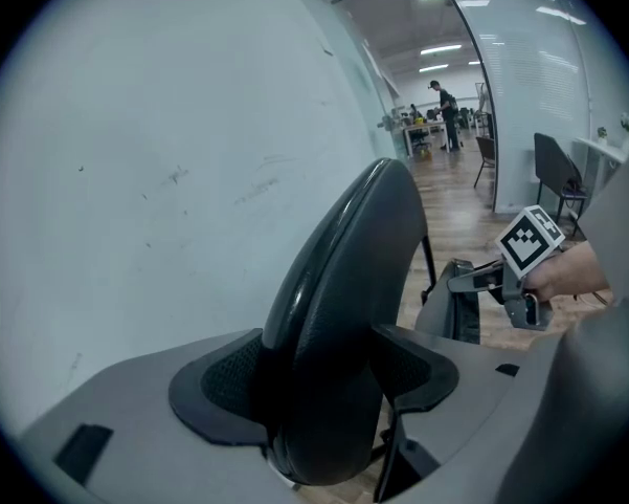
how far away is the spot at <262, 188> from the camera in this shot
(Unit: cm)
Somewhere near 25.8 centimetres.

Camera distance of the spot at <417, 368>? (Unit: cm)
It's roughly 6.3 centimetres from the lens.

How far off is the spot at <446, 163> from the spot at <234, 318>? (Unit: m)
Estimated: 3.844 metres.

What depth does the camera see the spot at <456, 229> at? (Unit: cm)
117.0 centimetres.

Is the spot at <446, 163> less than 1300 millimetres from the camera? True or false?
false

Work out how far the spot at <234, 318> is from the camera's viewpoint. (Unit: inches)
The spot at <234, 318> sits about 8.8 inches away.

